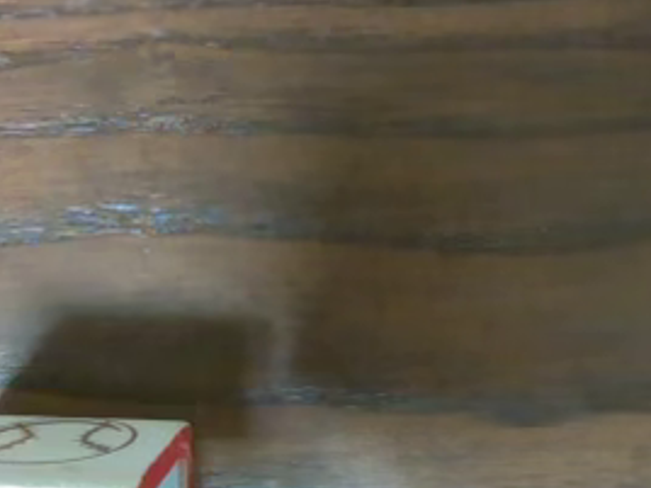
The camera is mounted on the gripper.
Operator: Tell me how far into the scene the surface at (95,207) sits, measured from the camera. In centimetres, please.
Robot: 11.8 centimeters from the camera.
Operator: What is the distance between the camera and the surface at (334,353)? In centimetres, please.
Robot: It's roughly 11.7 centimeters from the lens.
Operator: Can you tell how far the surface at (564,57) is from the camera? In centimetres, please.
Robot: The surface at (564,57) sits about 11.4 centimeters away.
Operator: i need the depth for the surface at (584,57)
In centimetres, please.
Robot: 11.4 centimeters from the camera.
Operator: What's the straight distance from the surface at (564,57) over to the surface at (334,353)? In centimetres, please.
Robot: Best guess: 5.5 centimeters.
